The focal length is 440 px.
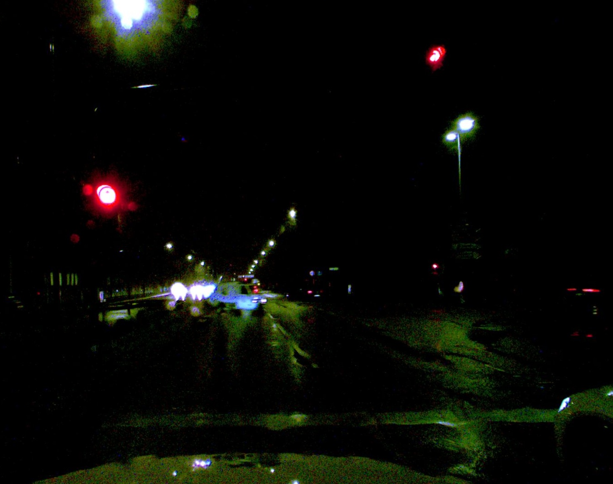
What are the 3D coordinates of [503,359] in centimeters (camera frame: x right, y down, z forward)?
(383, 232, 926)

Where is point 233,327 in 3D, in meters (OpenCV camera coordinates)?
(-3.81, 4.43, 22.78)

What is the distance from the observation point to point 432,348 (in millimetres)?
10774

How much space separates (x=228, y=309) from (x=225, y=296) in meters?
0.92

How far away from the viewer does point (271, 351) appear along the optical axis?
10.2 metres

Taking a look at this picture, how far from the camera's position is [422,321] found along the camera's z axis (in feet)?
57.7

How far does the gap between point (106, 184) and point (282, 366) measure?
4.98 m

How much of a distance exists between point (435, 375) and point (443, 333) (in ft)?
20.4

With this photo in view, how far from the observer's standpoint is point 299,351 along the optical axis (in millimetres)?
10139

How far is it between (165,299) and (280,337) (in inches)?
302

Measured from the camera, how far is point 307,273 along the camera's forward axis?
53472 millimetres

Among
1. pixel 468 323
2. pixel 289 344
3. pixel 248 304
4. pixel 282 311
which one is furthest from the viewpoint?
pixel 282 311

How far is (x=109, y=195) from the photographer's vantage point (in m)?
8.50

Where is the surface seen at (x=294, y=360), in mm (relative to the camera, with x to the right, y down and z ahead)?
(-236, 2371, 8898)

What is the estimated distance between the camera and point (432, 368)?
326 inches

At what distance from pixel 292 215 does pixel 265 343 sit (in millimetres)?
45806

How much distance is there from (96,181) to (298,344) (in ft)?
20.5

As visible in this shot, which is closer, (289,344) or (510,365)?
(510,365)

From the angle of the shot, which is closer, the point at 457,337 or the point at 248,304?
the point at 457,337

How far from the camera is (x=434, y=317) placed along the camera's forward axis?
19.3 m

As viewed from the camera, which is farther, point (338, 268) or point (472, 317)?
point (338, 268)

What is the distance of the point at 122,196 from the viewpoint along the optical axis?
875cm

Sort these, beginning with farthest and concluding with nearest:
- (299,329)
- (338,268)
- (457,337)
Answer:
(338,268) → (299,329) → (457,337)
